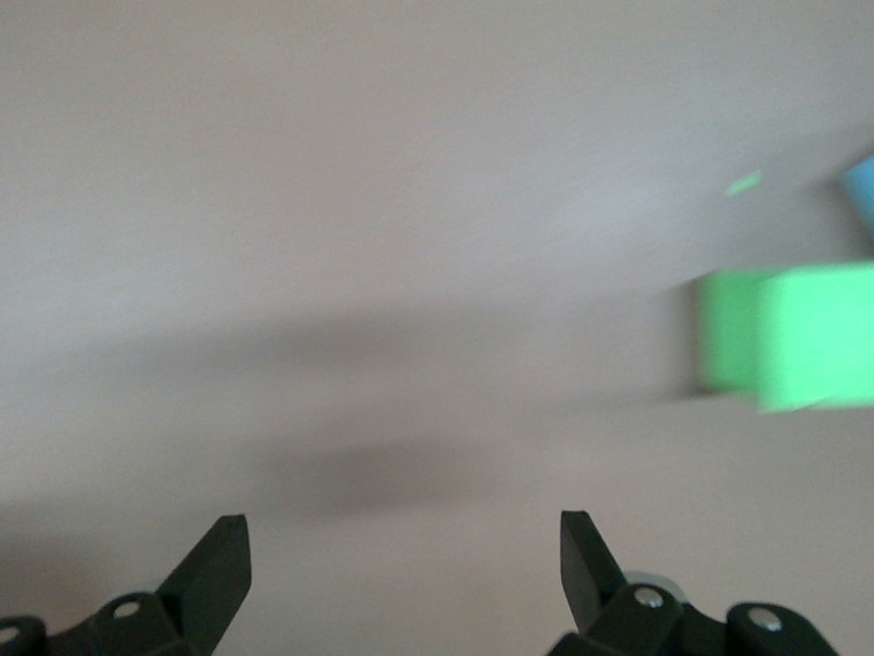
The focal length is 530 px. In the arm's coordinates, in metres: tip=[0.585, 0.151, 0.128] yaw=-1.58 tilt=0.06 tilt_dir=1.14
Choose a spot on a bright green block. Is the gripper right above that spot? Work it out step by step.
Bright green block: at (787, 334)
Going straight down, the gripper lands at: (430, 416)
Gap right in the image ≈ 0.159 m
Gap up in the image ≈ 0.049 m
Image right, in the arm's axes = (cos(yaw), sin(yaw)) = (cos(-1.58), sin(-1.58)) = (-0.009, -1.000)
Image up, in the arm's axes = (-sin(yaw), cos(yaw)) = (1.000, -0.009)
Move = gap right × image right + gap up × image up = 0.159 × (-0.009, -1.000) + 0.049 × (1.000, -0.009) = (0.048, -0.159) m
Target = tip + move = (0.585, 0.151) + (0.048, -0.159) = (0.633, -0.008) m
Length of the move = √(0.048² + (-0.159)²) = 0.166 m
Lined up (within 0.02 m)? 0.166 ≥ 0.02, so no
